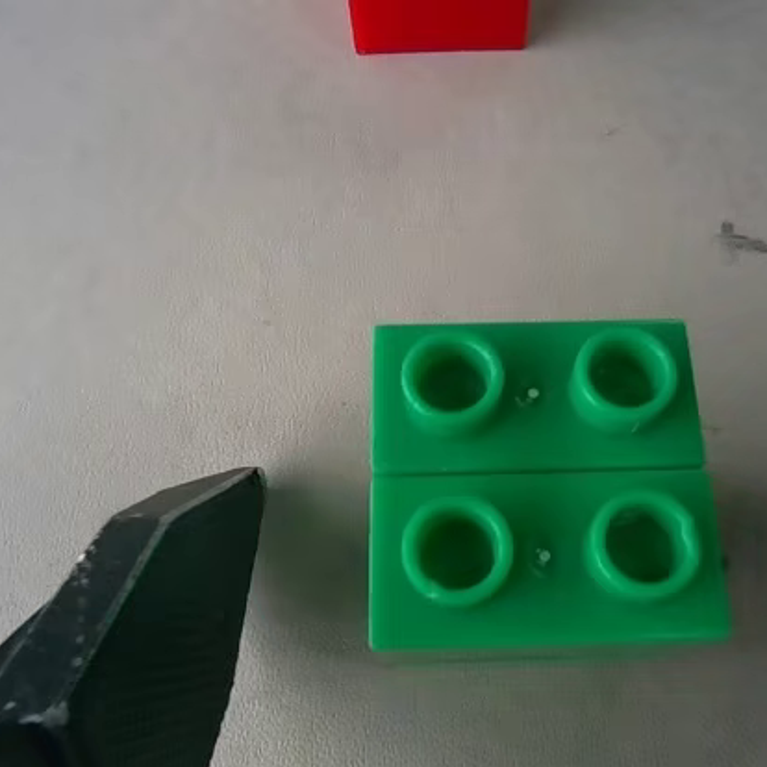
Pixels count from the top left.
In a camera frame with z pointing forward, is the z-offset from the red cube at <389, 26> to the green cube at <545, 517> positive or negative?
negative
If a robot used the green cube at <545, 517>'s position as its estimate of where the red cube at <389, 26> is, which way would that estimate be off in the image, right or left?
right
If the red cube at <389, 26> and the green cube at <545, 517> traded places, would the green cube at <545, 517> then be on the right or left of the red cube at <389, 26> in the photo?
left
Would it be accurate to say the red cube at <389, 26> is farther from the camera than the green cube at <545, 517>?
yes
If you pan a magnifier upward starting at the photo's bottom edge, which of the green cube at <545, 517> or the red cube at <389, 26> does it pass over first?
the green cube
